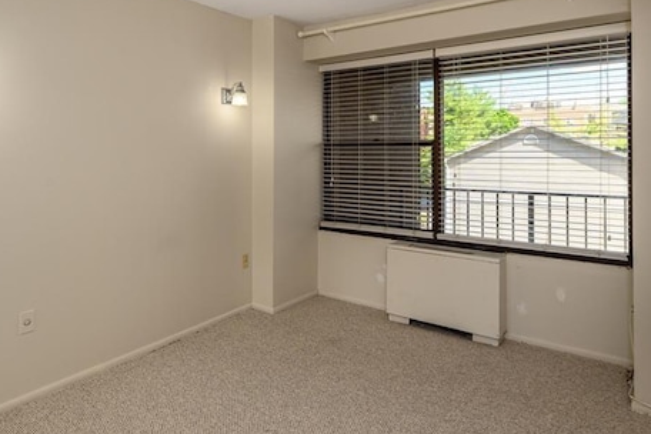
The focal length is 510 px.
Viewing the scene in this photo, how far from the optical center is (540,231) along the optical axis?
143 inches

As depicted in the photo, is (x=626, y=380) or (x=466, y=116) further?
(x=466, y=116)

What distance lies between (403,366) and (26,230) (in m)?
2.33

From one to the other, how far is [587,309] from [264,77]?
2.85 metres

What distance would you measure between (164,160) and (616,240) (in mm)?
2976

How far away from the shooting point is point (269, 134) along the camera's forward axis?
406 centimetres

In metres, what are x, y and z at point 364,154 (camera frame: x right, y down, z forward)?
(0.33, -0.53, 4.43)

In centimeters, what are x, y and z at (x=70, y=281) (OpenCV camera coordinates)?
(-147, 38, 282)

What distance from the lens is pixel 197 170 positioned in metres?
3.66

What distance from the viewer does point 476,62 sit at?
3.82 metres

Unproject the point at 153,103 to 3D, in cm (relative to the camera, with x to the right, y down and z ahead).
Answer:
(-113, -74, 327)

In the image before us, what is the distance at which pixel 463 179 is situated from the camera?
3.94m

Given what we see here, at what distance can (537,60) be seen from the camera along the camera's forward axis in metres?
3.56

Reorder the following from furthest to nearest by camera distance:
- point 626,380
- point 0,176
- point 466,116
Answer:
point 466,116, point 626,380, point 0,176

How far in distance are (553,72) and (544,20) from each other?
14.6 inches

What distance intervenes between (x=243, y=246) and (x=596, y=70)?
2758mm

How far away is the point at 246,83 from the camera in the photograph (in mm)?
4064

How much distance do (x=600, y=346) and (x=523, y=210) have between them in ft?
3.31

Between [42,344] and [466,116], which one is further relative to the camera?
[466,116]

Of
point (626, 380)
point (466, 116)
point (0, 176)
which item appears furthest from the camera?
point (466, 116)

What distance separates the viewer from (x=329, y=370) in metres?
3.11

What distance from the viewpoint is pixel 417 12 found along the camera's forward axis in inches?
143

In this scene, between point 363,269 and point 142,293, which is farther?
point 363,269
